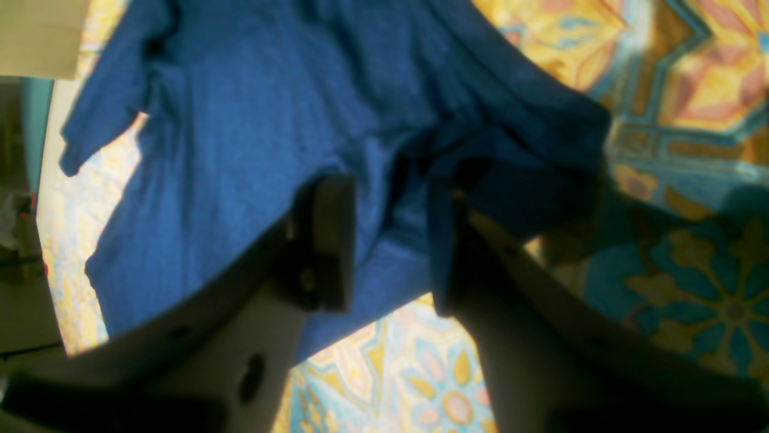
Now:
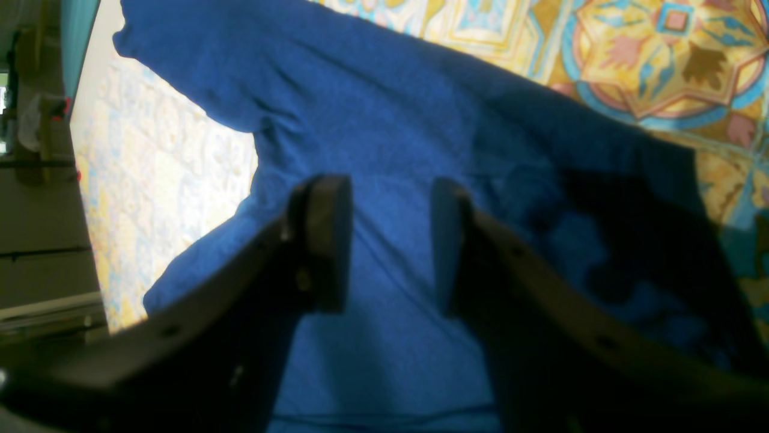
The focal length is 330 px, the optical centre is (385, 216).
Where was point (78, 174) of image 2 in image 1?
[45, 268]
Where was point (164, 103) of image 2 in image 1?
[109, 185]
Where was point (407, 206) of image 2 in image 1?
hidden
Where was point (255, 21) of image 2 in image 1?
[174, 95]
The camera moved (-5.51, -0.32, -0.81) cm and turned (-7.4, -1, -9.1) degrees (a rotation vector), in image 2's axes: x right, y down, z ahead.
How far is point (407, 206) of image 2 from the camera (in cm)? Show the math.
In image 1: hidden, so can't triangulate
Depth by eye ~ 22.8 cm
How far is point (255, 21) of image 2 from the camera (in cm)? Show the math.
In image 1: (174, 95)
Lens distortion: small
Corrected for the turn = (174, 95) rotated by (7.4, 1, 9.1) degrees = (195, 12)
Shift in x = 195 - 255 = -60 px
Pixels from centre = 195 - 385 = -190 px
Depth = (focal length * move right - pixels from centre * move ahead) / shift = (330 * (-5.51) - (-190) * (-0.81)) / (-60) = (-1818.3 - 153.9) / (-60) = -1972.2 / (-60) = 32.9 cm
